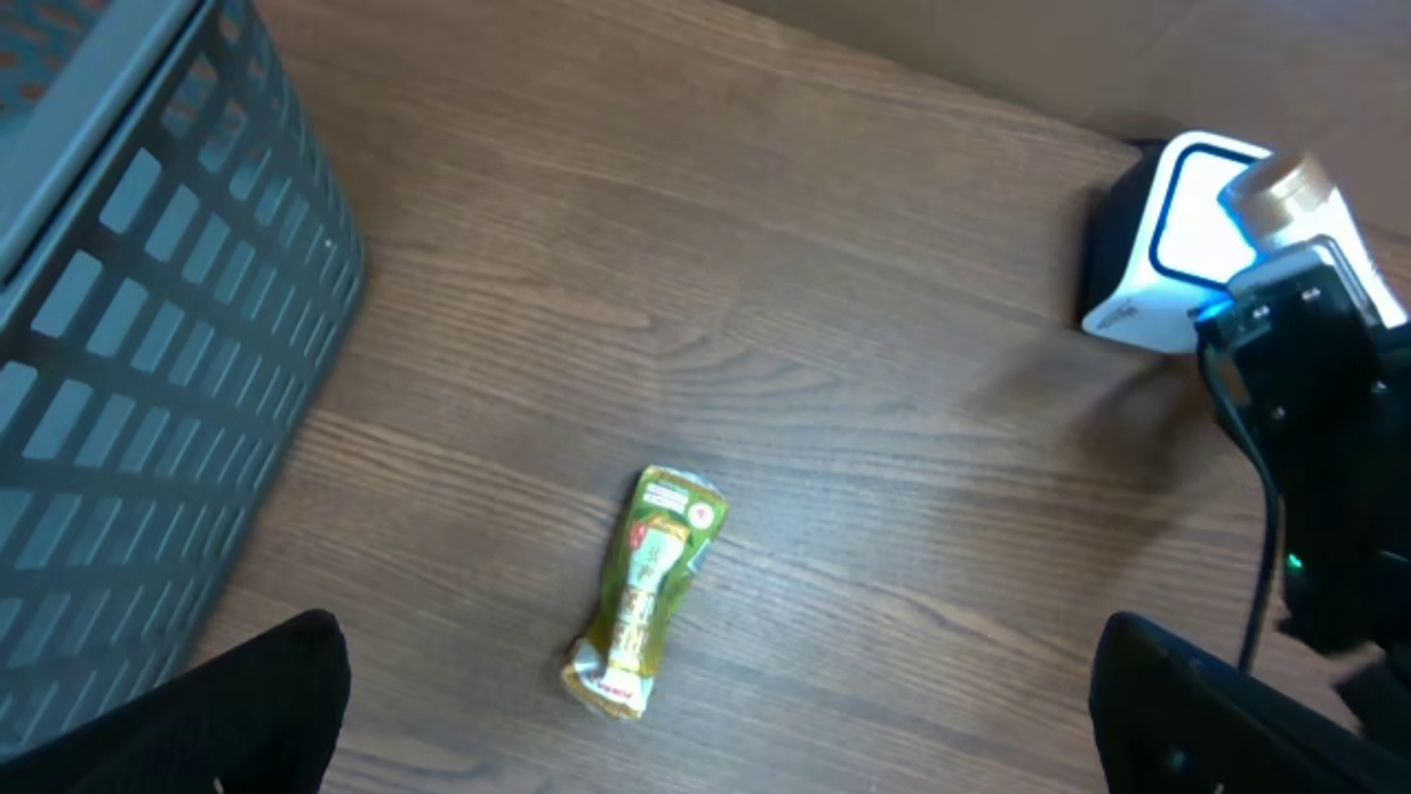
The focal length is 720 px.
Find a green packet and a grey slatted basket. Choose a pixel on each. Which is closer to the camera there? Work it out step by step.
Green packet: pixel (673, 519), depth ~ 39.9 cm
Grey slatted basket: pixel (184, 272), depth ~ 25.6 cm
Comparison: 25.6 < 39.9
Closer to the camera: grey slatted basket
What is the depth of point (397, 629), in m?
0.41
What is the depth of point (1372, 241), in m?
0.56
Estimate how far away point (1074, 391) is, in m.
0.50
